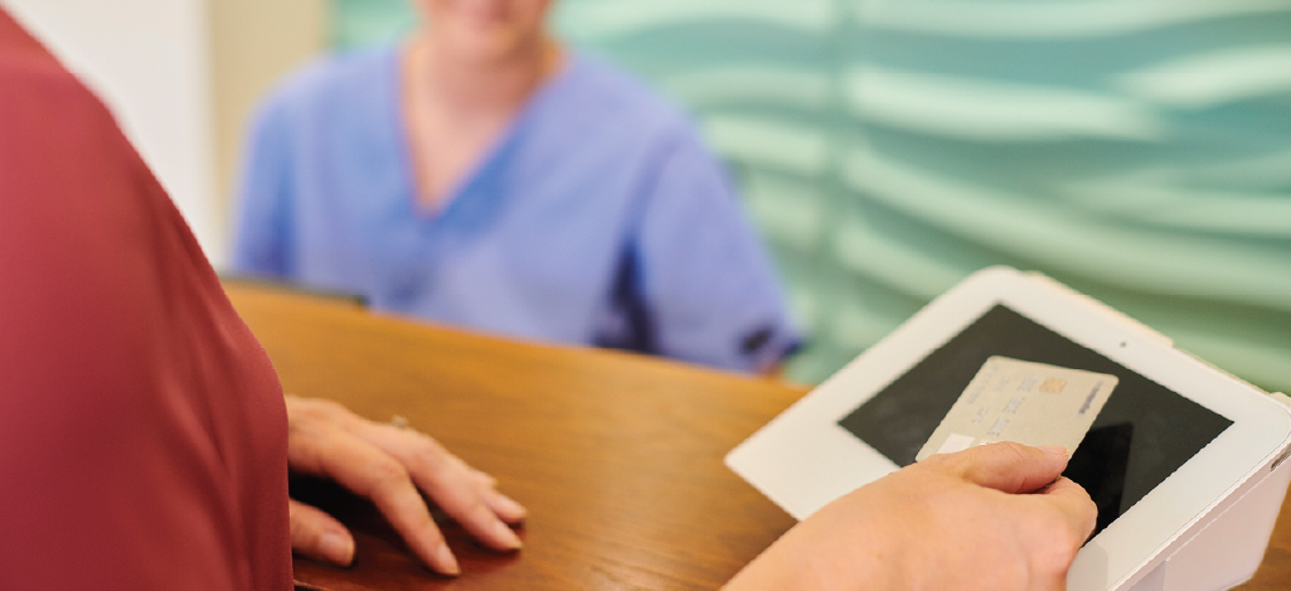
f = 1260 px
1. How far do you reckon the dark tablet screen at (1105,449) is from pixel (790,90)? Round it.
25 inches
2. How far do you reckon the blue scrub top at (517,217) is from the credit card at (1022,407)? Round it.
27 inches
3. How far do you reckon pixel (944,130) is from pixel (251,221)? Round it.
25 inches
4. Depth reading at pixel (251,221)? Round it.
46 inches
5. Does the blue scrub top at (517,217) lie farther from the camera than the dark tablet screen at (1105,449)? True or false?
True
